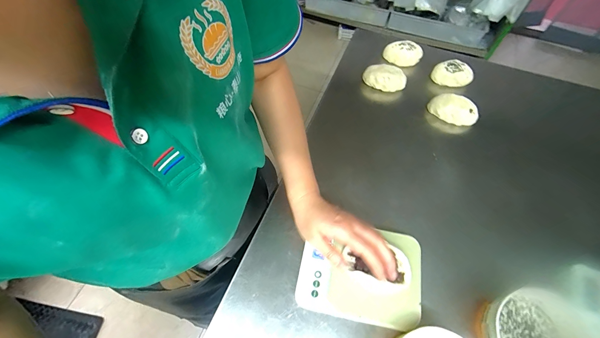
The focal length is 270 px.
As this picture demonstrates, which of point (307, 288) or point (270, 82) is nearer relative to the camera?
point (270, 82)

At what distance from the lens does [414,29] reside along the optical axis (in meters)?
1.844

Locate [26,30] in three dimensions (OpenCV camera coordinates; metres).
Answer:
(-0.142, -0.072, 0.141)

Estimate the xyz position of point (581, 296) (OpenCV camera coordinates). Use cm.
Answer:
(45.3, 20.6, 43.5)

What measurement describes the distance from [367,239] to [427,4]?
1.774m

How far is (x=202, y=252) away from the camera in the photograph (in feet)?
1.081

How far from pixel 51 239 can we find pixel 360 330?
0.417 meters

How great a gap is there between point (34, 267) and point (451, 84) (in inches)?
30.60

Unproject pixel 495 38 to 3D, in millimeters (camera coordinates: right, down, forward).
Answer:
(1254, -837, 1728)

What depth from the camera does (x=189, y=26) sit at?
0.615 feet

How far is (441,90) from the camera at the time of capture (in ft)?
2.208

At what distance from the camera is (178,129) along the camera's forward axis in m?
0.201

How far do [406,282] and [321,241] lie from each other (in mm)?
158

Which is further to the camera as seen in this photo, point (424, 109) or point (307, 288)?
point (424, 109)

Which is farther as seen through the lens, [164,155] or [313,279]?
[313,279]

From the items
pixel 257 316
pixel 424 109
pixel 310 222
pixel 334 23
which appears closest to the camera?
pixel 310 222

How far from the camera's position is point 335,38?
2.060m

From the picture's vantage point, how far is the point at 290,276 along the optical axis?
0.464 m

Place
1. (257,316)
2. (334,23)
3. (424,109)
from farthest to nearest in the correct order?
1. (334,23)
2. (424,109)
3. (257,316)

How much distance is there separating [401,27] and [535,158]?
1189 millimetres

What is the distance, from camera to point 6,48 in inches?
5.45

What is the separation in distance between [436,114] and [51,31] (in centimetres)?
65.5

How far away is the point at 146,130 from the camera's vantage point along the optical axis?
18.9 cm
